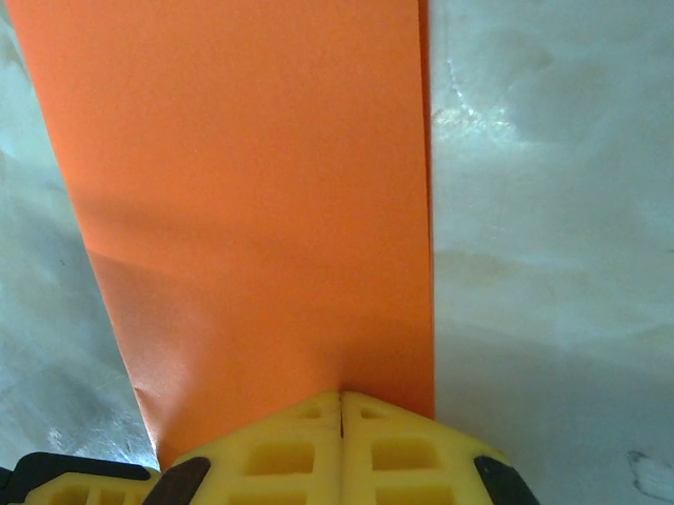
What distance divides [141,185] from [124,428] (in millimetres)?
98

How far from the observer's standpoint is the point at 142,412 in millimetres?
139

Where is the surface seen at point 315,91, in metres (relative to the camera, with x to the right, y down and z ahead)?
(-0.004, -0.029, 0.073)

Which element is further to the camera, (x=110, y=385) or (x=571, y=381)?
(x=110, y=385)

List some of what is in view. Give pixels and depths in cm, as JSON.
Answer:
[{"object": "paper", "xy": [253, 189], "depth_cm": 8.7}]

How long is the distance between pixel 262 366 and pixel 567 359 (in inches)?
2.65

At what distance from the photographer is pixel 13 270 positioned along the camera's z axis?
0.156 m

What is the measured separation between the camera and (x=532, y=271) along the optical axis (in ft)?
0.213

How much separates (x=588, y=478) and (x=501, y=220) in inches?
1.88

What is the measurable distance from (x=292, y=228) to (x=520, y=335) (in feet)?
0.154

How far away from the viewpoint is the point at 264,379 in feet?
0.340

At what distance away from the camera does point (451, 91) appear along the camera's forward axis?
0.063 m

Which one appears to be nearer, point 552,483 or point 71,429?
point 552,483

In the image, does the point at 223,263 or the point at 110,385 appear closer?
the point at 223,263

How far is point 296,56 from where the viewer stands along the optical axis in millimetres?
73

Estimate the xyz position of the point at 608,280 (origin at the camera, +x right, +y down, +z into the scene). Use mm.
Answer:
(40, 3, 60)

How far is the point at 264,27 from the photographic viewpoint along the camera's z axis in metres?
0.074

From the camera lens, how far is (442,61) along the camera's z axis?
62 millimetres
